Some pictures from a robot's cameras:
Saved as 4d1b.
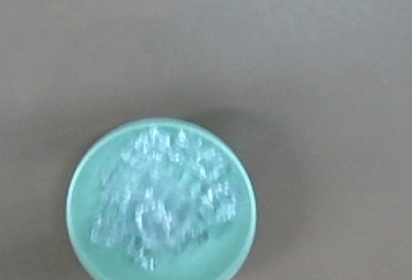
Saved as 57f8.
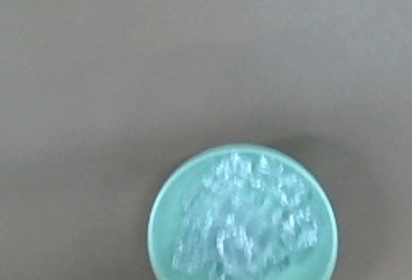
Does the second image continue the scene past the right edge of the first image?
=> No.
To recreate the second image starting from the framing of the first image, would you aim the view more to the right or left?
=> Left.
